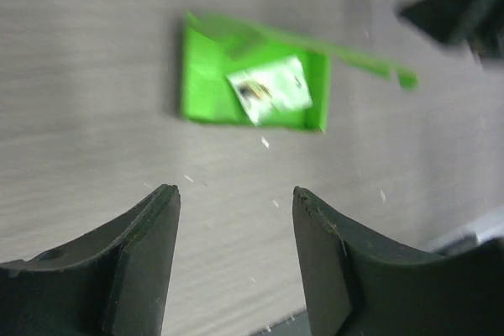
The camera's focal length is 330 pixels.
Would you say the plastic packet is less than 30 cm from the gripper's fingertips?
yes
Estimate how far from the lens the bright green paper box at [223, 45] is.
approx. 27.5 cm
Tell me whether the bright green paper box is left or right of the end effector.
left
